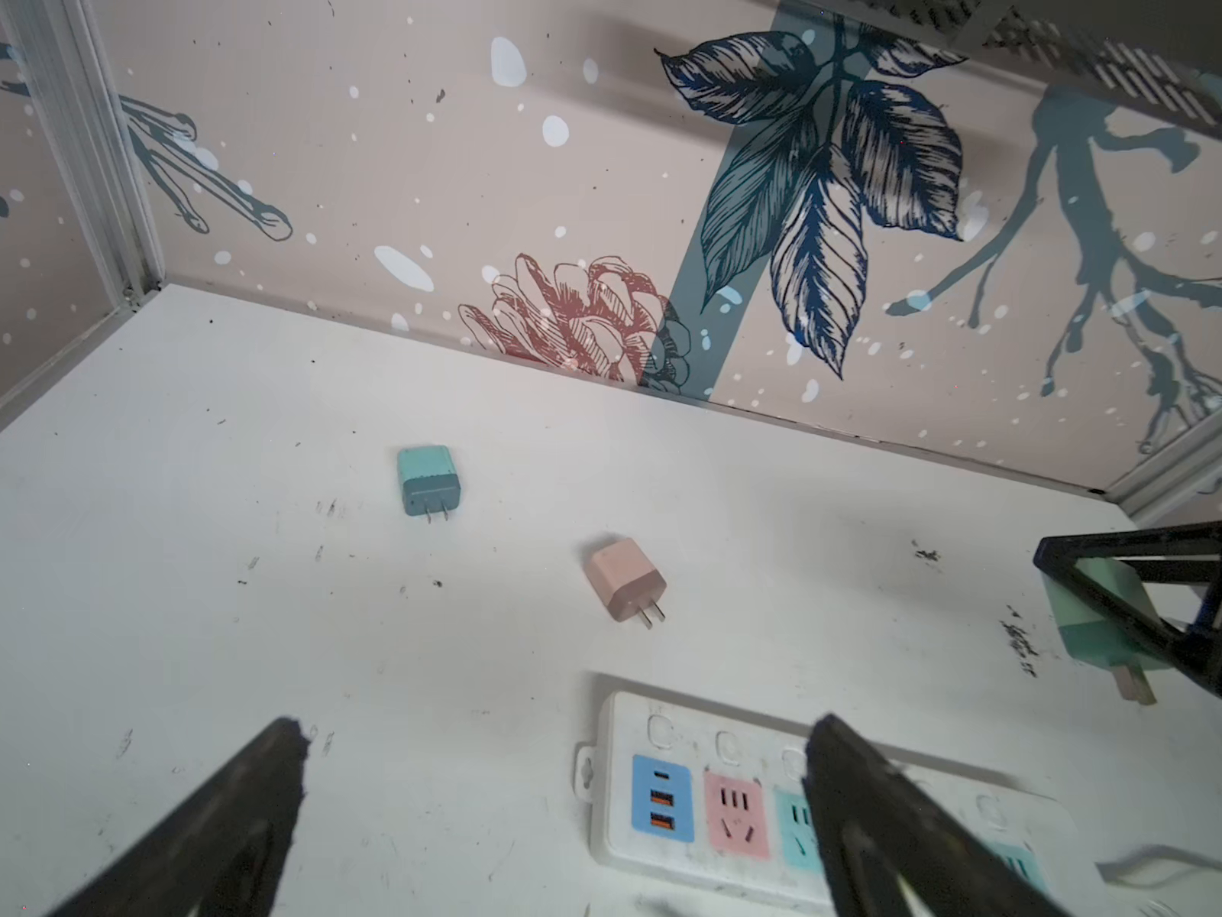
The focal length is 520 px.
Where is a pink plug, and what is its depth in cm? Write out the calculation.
Position in the image: (628, 584)
Edges: (604, 605), (654, 568)
Apparent size = √((654 − 604)² + (605 − 568)²) = 62 px
Physical size ≈ 4.4 cm
Depth = focal length × physical size ÷ apparent size = 520 × 4.4 ÷ 62 = 36.9 cm
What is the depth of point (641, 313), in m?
0.562
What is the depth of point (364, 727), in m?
0.294
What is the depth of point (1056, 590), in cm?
24.9
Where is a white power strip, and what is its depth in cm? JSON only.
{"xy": [689, 781], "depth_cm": 28.5}
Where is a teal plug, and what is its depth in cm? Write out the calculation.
Position in the image: (425, 466)
Edges: (424, 446), (434, 511)
Apparent size = √((434 − 424)² + (511 − 446)²) = 66 px
Physical size ≈ 4.9 cm
Depth = focal length × physical size ÷ apparent size = 520 × 4.9 ÷ 66 = 38.6 cm
